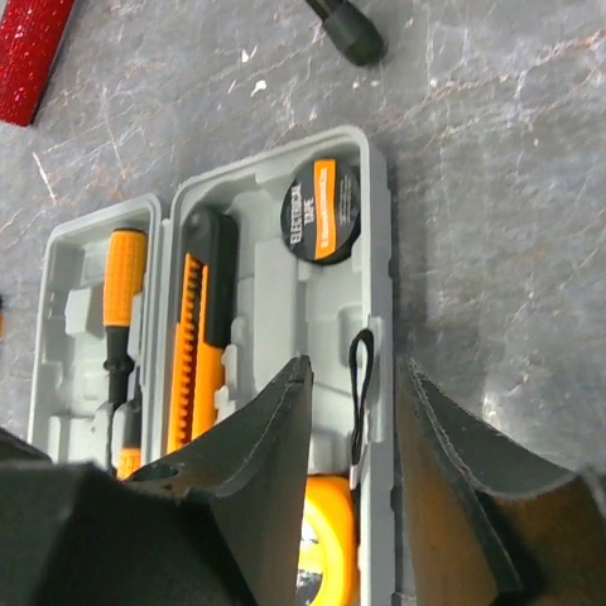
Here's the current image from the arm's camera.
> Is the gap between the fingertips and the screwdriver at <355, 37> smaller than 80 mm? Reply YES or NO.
NO.
